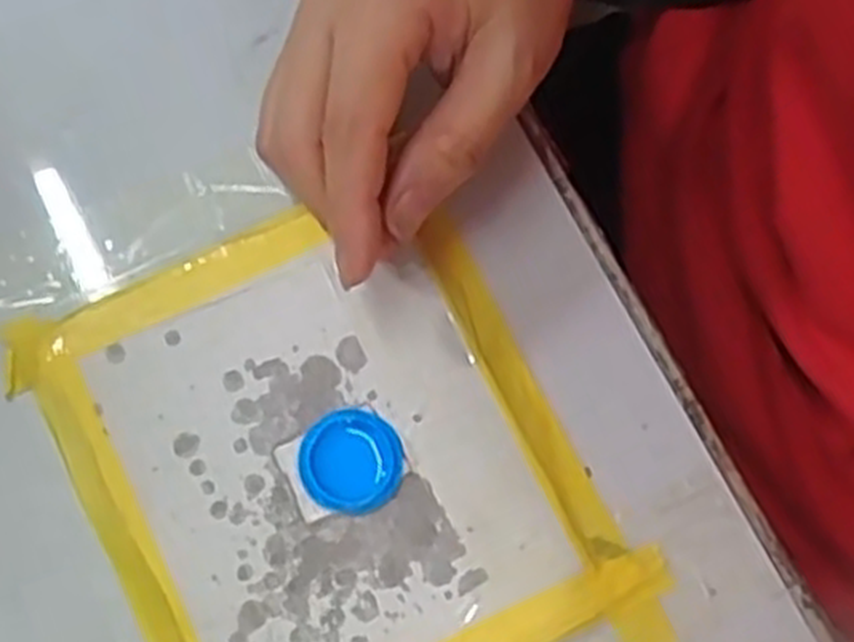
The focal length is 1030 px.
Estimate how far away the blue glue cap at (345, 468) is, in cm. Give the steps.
Edge pixels: (297, 460), (406, 460)
Physical size ≈ 3.2 cm
Apparent size = 406 - 297 = 109 px
Distance from the camera = focal length * physical size / apparent size = 1030 * 3.2 / 109 = 30.2 cm
